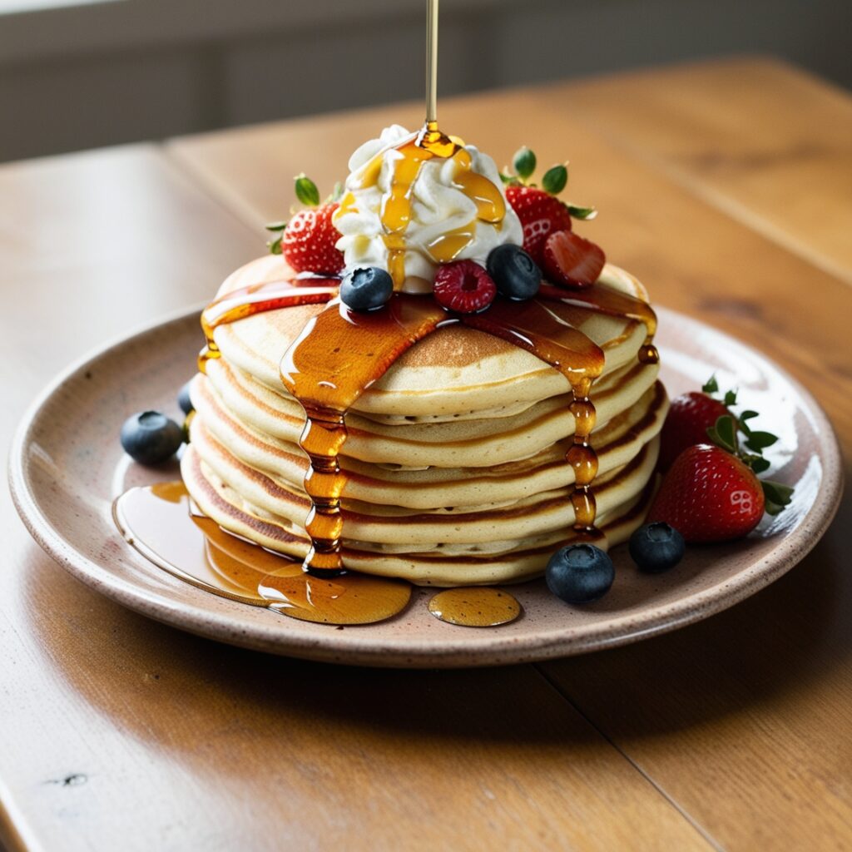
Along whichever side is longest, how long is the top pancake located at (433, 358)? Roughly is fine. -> Around 5 inches.
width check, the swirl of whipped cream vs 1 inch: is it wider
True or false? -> True.
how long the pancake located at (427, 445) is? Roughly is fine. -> Around 5 inches.
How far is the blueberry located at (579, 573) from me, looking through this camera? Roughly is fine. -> Around 22 inches.
